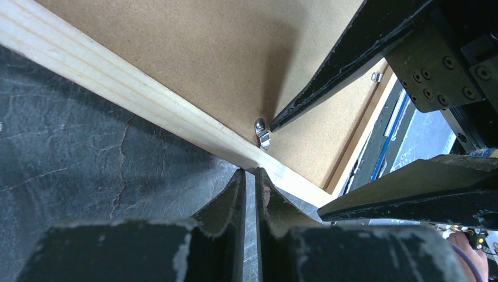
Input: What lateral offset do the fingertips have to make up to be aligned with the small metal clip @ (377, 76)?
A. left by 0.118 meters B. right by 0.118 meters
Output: B. right by 0.118 meters
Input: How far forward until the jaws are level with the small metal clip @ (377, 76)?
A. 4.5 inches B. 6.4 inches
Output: A. 4.5 inches
